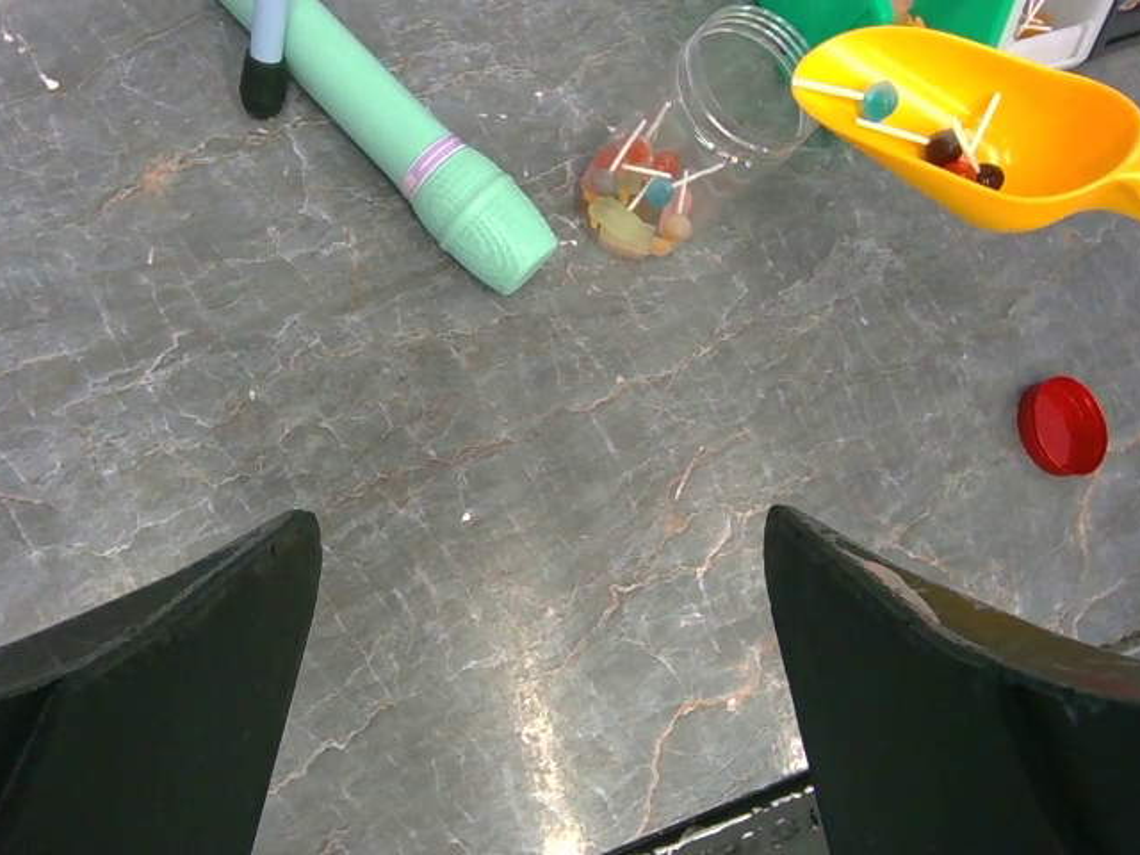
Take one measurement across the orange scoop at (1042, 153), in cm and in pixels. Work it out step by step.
True size ≈ 5.8 cm
Endpoints: (1017, 231), (1068, 73)
Size in the image = sqrt((1068 - 1017)^2 + (231 - 73)^2) = 166 px
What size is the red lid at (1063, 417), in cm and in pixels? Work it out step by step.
True size ≈ 6.3 cm
Endpoints: (1063, 376), (1063, 474)
Size in the image = 474 - 376 = 98 px
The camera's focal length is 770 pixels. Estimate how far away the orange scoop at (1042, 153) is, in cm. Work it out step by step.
Depth = focal length * true size / size in the image = 770 * 5.8 / 166 = 26.9 cm
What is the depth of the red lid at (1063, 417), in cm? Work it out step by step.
Depth = focal length * true size / size in the image = 770 * 6.3 / 98 = 49.5 cm
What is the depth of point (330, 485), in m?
0.332
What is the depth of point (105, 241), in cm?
31.9
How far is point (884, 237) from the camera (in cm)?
47.4
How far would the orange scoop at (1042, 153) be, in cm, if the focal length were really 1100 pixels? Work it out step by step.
Depth = focal length * true size / size in the image = 1100 * 5.8 / 166 = 38.4 cm
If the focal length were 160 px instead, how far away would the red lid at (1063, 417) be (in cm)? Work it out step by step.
Depth = focal length * true size / size in the image = 160 * 6.3 / 98 = 10.3 cm
